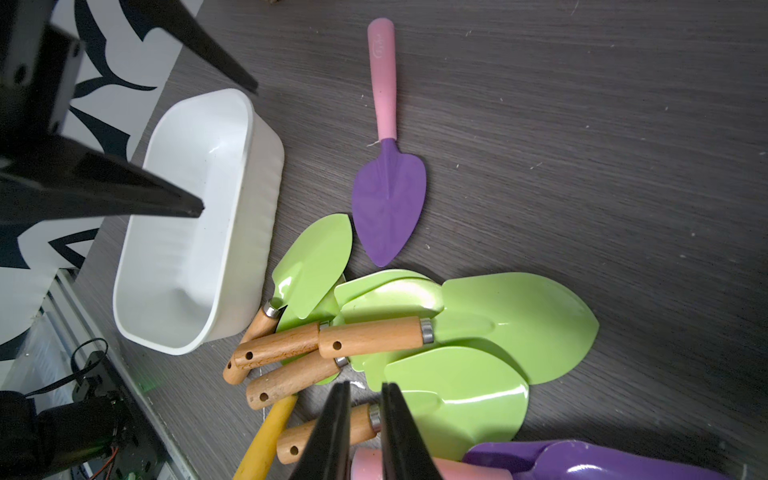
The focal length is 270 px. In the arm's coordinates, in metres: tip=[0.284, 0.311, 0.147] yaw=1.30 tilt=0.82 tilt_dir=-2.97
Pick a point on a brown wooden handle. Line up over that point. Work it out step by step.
Brown wooden handle: pixel (299, 441)
Where the gripper would land: (371, 395)
Offset right in the picture ≈ -0.008 m
Offset up in the picture ≈ -0.005 m
Picture right, in the arm's axes = (cos(yaw), sin(yaw)) = (cos(1.30), sin(1.30)) = (0.267, 0.964)
Picture up, in the arm's axes = (-sin(yaw), cos(yaw)) = (-0.964, 0.267)
Move = offset right × picture right + offset up × picture up = -0.008 × (0.267, 0.964) + (-0.005) × (-0.964, 0.267) = (0.003, -0.009) m
Target = tip + move = (0.284, 0.311) + (0.003, -0.009) = (0.287, 0.302) m
Length of the move = √(0.003² + (-0.009)²) = 0.009 m
Already lined up (within 0.02 m)? 0.009 < 0.02, so yes
